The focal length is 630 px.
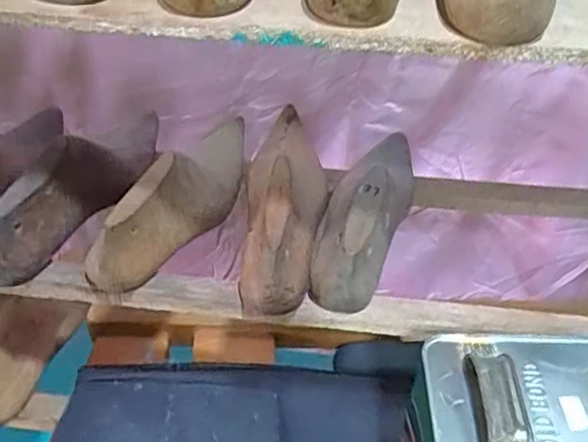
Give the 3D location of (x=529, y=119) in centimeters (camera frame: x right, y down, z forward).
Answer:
(35.1, -15.1, 94.6)

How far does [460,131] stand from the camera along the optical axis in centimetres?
100.3

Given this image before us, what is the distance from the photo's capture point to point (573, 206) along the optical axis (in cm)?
65.0

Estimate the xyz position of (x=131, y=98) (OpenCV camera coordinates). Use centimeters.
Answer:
(-23.2, -17.4, 90.0)

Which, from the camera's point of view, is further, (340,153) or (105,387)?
(340,153)

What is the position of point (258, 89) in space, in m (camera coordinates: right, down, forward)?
(-0.053, -0.196, 0.948)

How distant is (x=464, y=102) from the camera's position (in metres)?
0.98

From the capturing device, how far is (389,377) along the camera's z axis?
2.134ft

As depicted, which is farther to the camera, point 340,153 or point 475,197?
point 340,153

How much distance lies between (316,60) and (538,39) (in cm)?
58.2

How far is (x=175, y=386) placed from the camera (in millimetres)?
637

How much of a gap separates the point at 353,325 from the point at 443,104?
22.66 inches

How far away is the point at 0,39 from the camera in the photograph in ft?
2.54

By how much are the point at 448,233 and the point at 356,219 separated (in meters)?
0.60

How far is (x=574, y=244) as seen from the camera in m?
0.95

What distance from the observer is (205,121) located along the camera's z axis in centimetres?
96.5

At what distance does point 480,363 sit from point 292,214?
0.19 m

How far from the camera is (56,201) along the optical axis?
504 mm

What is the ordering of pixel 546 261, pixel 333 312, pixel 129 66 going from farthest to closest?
pixel 546 261 > pixel 129 66 > pixel 333 312

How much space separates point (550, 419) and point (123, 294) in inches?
12.82

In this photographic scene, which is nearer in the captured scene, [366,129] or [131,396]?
[131,396]

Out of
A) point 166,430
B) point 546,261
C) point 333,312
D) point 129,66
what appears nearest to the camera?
point 333,312

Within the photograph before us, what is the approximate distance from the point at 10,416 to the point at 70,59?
0.45m
